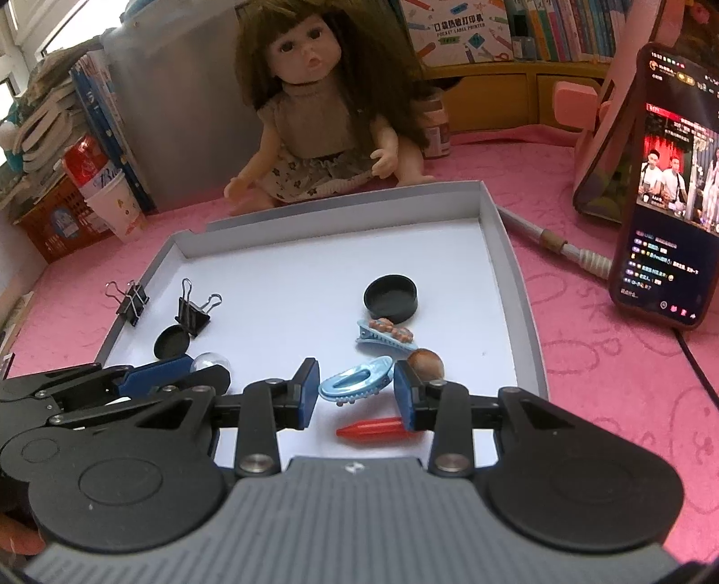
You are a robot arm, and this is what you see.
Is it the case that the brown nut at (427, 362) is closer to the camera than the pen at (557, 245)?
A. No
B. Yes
B. Yes
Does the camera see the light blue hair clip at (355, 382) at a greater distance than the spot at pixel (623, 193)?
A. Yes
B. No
B. No
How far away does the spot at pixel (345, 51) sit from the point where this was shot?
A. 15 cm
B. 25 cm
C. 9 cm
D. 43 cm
B. 25 cm
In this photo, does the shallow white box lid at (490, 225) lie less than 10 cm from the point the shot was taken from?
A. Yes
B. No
B. No
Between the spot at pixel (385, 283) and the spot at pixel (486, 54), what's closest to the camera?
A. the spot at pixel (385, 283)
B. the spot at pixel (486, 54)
A. the spot at pixel (385, 283)
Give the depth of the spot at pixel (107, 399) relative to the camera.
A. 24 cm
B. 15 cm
B. 15 cm
